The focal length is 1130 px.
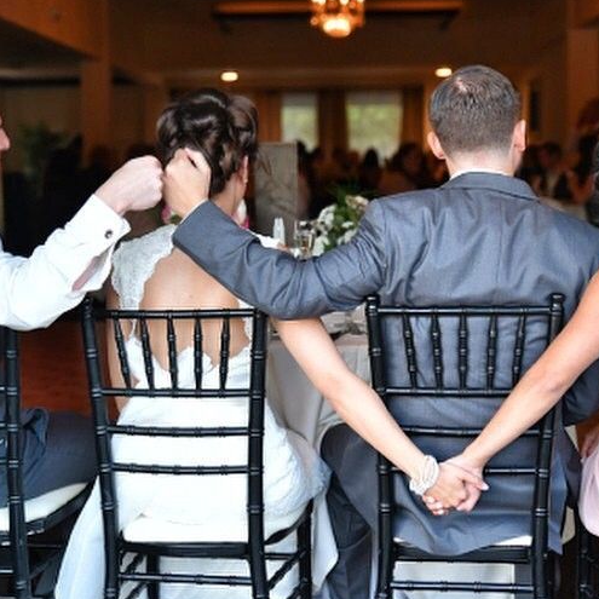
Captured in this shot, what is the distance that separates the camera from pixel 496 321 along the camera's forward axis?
2278 mm

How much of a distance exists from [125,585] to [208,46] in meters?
13.0

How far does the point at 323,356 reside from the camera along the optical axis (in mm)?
2400

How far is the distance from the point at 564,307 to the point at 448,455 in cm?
40

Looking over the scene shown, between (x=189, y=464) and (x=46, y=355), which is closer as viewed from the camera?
(x=189, y=464)

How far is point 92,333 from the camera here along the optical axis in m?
2.42

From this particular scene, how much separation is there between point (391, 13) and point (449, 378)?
11303mm

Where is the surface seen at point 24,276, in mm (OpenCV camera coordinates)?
(-548, -46, 2263)

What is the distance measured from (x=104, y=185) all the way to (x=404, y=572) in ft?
4.67

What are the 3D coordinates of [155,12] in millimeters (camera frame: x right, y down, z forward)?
(-1705, -3394, 13488)

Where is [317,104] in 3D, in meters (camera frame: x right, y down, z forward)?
(0.29, -3.10, 18.09)

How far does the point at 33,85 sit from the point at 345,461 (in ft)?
45.4

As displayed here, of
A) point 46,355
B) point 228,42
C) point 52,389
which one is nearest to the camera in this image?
point 52,389

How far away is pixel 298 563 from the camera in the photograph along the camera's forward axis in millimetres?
2895

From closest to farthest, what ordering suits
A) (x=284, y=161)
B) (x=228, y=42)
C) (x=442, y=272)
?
(x=442, y=272) < (x=284, y=161) < (x=228, y=42)

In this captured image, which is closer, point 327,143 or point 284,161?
point 284,161

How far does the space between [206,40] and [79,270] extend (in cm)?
1331

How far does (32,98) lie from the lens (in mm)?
15842

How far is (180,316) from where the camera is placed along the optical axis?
236 centimetres

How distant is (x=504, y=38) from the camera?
14.5m

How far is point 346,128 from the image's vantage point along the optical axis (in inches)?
711

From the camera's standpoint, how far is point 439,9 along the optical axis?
40.7ft

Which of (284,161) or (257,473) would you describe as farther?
(284,161)
